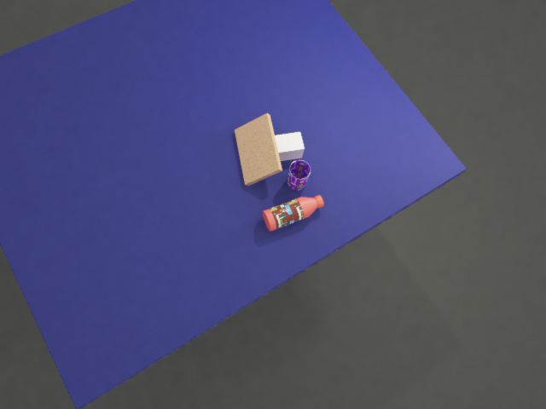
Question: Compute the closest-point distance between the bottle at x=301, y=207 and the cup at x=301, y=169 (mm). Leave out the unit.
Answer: 30

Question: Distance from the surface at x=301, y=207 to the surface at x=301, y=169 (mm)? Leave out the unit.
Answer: 115

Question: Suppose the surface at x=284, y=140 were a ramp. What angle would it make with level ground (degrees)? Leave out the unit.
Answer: 0

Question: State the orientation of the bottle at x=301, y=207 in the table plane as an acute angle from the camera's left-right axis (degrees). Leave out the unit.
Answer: 23

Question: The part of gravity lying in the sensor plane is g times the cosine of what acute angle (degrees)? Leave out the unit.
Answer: 69

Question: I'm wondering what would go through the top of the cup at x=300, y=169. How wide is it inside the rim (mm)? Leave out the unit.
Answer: 50

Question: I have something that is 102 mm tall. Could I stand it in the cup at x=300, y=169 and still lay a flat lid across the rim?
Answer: No.

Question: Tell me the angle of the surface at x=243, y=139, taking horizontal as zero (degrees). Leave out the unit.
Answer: 36

